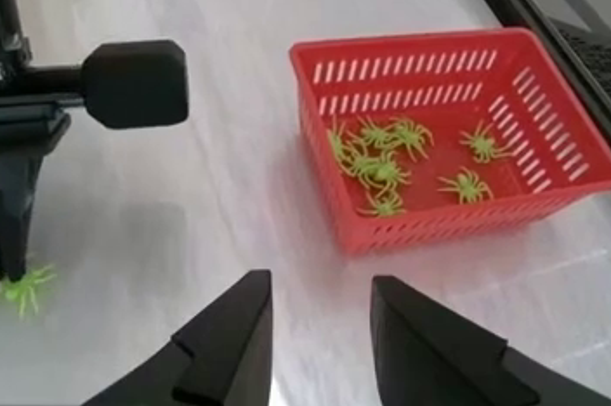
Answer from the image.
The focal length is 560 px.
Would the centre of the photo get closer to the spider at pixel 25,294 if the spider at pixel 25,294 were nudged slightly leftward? No.
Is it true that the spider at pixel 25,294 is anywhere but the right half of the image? Yes.
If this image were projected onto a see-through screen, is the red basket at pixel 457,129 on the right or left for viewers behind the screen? Left.
